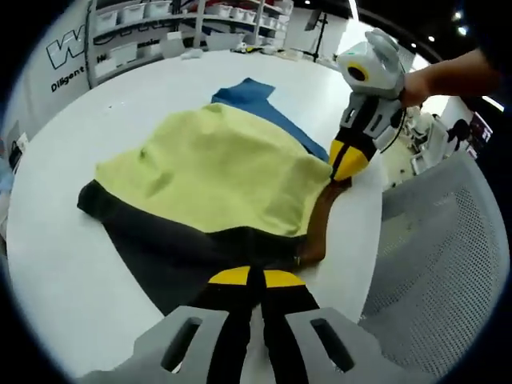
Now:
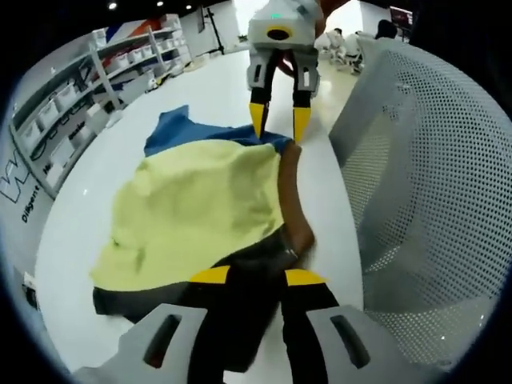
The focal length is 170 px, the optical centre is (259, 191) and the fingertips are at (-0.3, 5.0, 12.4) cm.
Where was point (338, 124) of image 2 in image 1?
[391, 190]
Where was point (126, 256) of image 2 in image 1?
[146, 172]
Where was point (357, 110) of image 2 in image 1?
[412, 190]
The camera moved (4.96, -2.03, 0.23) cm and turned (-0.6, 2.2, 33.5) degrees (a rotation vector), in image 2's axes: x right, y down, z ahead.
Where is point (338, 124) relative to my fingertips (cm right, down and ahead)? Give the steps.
Same point in image 1: (391, 190)
Lens distortion: too large to triangulate
Depth ~ 20.5 cm
Right of the camera ~ 10.9 cm
Down from the camera ~ -9.4 cm
From the fingertips = (right, down, depth) - fingertips = (10.9, -9.4, 20.5) - (-0.3, 5.0, 12.4) = (11.2, -14.4, 8.1) cm
Would closing now pinch that exact spot? no
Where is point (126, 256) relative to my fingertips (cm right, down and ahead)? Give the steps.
Same point in image 1: (146, 172)
Lens distortion: too large to triangulate
Depth ~ 14.7 cm
Right of the camera ~ -16.1 cm
Down from the camera ~ 7.8 cm
From the fingertips = (right, down, depth) - fingertips = (-16.1, 7.8, 14.7) - (-0.3, 5.0, 12.4) = (-15.8, 2.8, 2.3) cm
Would closing now pinch that exact spot? no
